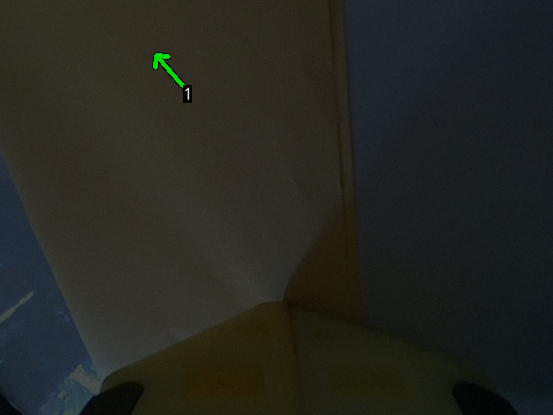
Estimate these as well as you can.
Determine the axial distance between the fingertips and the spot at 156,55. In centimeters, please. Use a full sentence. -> Moving straight along its axis, the tool tip reaches the level of the spot at 156,55 after 1.1 cm.
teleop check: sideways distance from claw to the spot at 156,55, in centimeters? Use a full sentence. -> In the left-right direction, the spot at 156,55 is displaced from the claw by 2.4 cm to the left.
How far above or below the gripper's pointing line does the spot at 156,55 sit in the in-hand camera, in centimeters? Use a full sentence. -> Measured in the wrist cam image, the spot at 156,55's vertical distance from the end effector's aim line is 4.9 cm up.
